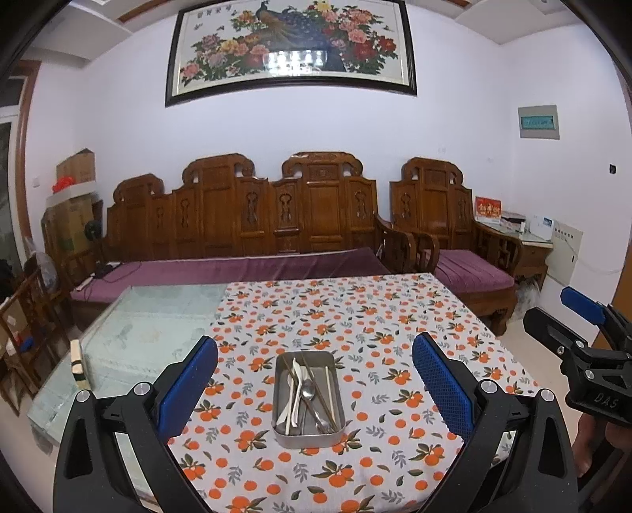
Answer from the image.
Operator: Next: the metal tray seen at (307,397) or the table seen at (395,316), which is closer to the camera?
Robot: Looks like the metal tray.
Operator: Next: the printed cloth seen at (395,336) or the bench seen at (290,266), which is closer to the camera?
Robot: Looks like the printed cloth.
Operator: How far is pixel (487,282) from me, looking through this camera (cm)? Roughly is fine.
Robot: Estimated at 107 cm.
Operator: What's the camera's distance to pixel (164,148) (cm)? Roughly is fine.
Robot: The camera is 135 cm from pixel (164,148).
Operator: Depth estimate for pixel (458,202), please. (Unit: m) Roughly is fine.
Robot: About 1.54 m from the camera.
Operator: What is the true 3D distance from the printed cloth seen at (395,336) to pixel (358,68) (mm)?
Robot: Just about 1667 mm.
